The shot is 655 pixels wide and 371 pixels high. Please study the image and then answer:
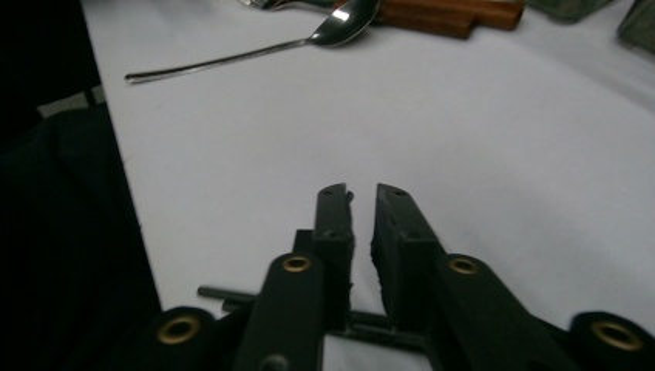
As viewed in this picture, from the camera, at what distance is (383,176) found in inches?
6.27

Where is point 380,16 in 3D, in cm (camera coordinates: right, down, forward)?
(3.6, -11.4, 22.5)

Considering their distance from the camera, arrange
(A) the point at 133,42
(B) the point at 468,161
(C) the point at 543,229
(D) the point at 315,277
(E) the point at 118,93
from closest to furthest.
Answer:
(D) the point at 315,277 → (C) the point at 543,229 → (B) the point at 468,161 → (E) the point at 118,93 → (A) the point at 133,42

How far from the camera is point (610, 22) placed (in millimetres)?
194

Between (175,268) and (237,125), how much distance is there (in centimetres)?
8.7

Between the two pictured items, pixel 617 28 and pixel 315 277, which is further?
pixel 617 28

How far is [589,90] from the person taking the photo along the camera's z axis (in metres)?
0.17

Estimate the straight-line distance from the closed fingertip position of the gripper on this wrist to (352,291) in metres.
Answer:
0.04

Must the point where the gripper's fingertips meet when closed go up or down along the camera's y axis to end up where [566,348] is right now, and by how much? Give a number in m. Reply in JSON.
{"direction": "down", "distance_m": 0.020}

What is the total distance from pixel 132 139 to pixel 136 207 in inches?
2.16

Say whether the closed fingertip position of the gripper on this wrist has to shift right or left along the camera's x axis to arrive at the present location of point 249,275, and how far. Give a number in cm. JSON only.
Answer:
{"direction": "left", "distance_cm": 4.2}

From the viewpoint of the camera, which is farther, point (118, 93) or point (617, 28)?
point (118, 93)

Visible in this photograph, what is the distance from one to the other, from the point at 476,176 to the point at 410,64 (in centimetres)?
8.8

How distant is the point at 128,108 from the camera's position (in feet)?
0.73

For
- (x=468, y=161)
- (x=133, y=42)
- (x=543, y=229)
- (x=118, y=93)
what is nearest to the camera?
(x=543, y=229)

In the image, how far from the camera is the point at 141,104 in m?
0.22

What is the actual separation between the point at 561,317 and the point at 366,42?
184mm

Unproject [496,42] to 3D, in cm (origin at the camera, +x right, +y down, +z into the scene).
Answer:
(10.2, -8.6, 20.0)

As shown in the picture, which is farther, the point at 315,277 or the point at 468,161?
the point at 468,161

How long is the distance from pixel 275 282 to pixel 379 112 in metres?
0.14

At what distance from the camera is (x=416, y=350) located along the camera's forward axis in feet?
0.35

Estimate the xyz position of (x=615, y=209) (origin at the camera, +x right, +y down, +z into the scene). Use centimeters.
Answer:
(11.5, 0.9, 13.2)

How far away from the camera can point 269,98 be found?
0.674 ft

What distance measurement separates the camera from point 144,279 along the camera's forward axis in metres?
0.27

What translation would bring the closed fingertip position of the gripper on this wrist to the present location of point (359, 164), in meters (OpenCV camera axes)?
(0.007, -0.017, 0.053)

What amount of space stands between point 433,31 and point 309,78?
0.276ft

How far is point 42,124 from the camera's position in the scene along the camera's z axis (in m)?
0.33
